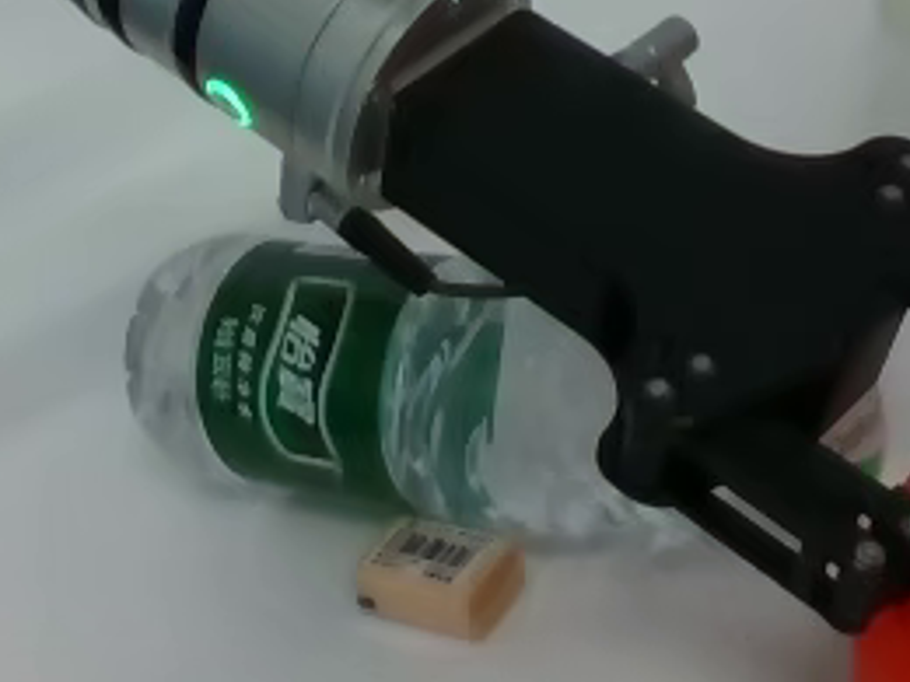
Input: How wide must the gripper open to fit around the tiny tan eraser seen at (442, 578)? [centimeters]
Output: 2 centimeters
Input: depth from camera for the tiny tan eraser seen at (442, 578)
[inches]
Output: 18 inches
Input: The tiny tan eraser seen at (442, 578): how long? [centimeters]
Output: 3 centimeters
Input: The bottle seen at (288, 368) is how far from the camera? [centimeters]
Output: 48 centimeters
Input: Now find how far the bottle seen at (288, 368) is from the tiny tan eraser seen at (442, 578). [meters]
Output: 0.06 meters
